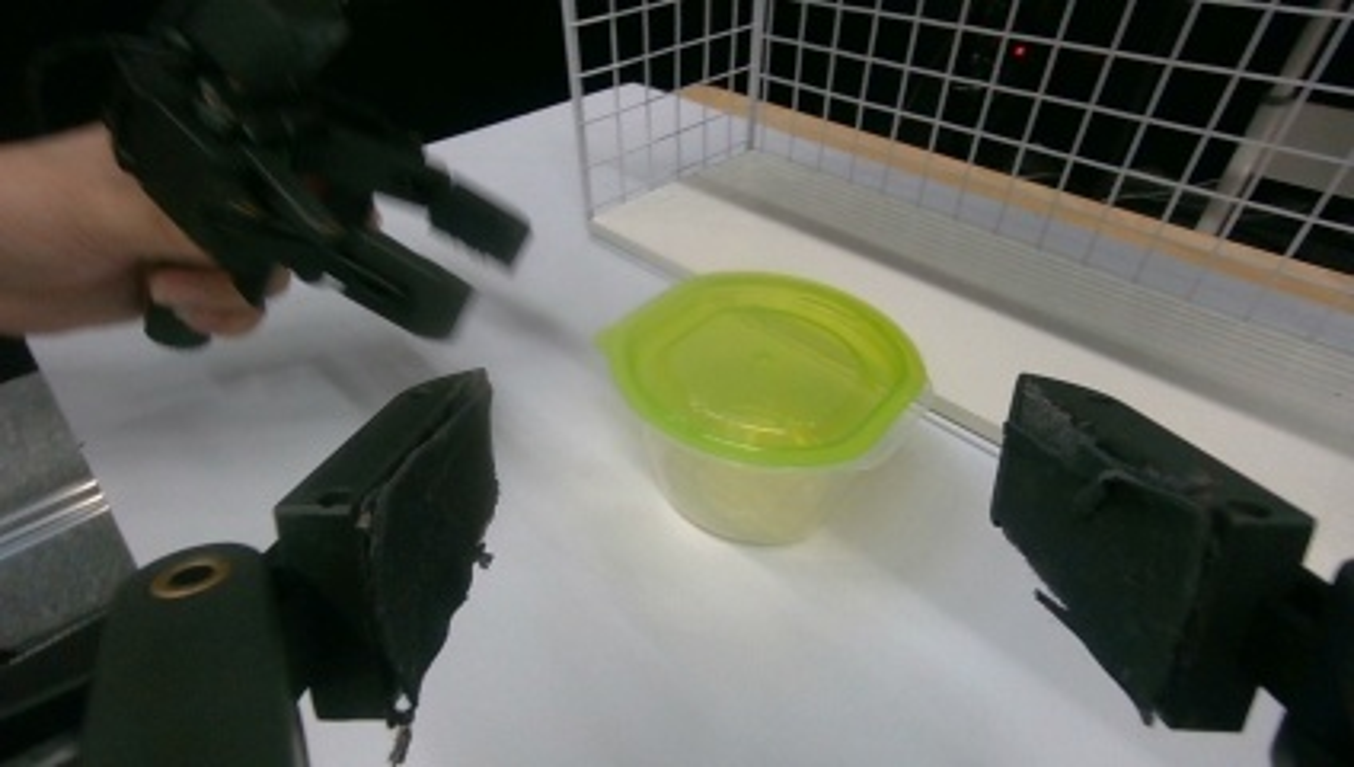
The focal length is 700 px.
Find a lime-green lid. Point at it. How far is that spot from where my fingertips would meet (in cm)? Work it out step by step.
Where the fingertips would meet: at (730, 423), depth: about 11.2 cm
Lime-green lid: at (764, 365), depth: about 25.2 cm
Ahead = object depth - fingertip depth = 25.2 - 11.2 = 14.0 cm
Right of the fingertips: about 2.3 cm
Down from the fingertips: about -1.3 cm
Distance = sqrt(ahead^2 + right^2 + down^2) = sqrt(14.0^2 + 2.3^2 + (-1.3)^2) = 14.2 cm
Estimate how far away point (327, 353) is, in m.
0.35
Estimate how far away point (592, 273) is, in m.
0.40
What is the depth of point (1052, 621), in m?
0.23
